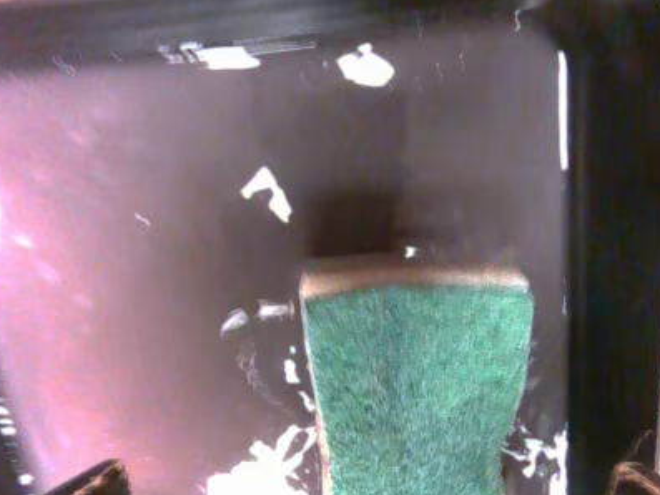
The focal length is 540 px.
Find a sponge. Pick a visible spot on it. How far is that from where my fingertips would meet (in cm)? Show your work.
Where the fingertips would meet: at (368, 491), depth ~ 9.5 cm
Sponge: at (416, 329), depth ~ 12.1 cm
Forward = object depth - fingertip depth = 12.1 - 9.5 = 2.6 cm
Right of the fingertips ~ 1.1 cm
Down from the fingertips ~ -2.7 cm
Straight-line distance = sqrt(forward**2 + right**2 + down**2) = sqrt(2.6**2 + 1.1**2 + (-2.7)**2) = 3.9 cm
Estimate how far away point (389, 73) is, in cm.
13.6
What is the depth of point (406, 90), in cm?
13.8
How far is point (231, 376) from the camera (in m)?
0.16
